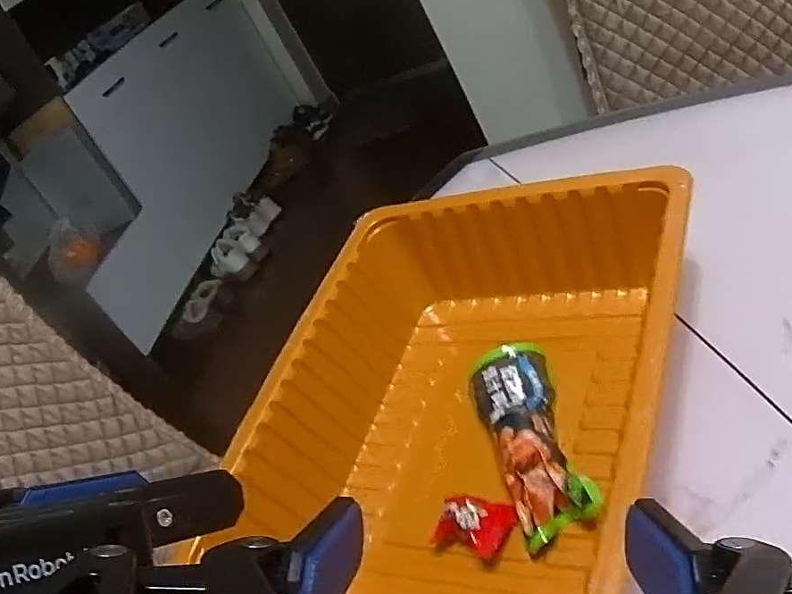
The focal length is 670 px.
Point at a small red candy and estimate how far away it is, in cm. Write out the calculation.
Location: (478, 522)
Opposite edges: (440, 516), (508, 534)
Size in pixels = √((508 − 440)² + (534 − 516)²) = 70 px
True size ≈ 3.4 cm
Distance = focal length × true size / size in pixels = 670 × 3.4 / 70 = 32.5 cm
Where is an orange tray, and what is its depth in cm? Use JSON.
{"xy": [363, 409], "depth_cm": 39.3}
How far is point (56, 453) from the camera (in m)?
0.753
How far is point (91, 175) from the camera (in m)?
1.850
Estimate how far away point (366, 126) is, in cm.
273.4
